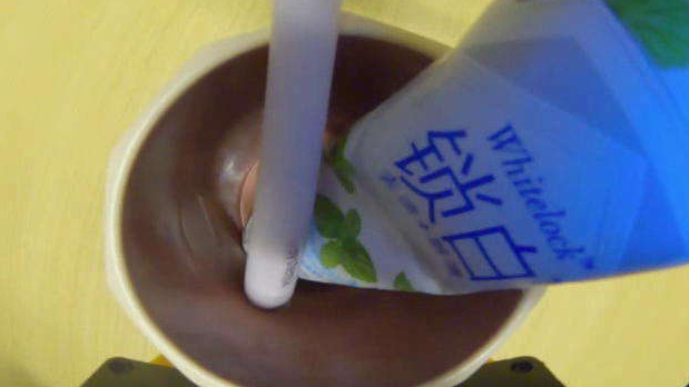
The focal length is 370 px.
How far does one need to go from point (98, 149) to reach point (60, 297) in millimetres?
108

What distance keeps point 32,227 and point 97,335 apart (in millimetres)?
83

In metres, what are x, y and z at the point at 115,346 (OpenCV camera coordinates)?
(-0.129, 0.111, 0.162)

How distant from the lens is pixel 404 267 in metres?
0.077

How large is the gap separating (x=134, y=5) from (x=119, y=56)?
4.2 cm

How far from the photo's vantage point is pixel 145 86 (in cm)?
16.5

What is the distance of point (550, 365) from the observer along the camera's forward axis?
196 millimetres

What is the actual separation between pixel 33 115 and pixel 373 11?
22.9 centimetres

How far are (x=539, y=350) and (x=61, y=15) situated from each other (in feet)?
1.349

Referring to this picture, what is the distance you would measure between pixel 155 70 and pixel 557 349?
327 mm

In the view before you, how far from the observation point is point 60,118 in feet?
0.516

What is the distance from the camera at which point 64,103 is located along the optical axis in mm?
158

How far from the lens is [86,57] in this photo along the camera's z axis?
159 mm

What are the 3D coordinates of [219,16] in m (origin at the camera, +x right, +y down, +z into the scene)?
(-0.072, -0.113, 0.171)

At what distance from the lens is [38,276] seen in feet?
0.509

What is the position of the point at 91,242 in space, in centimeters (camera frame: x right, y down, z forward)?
(-13.7, 3.8, 16.1)

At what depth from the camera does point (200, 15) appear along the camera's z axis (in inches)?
6.69

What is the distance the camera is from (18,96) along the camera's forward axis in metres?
0.152
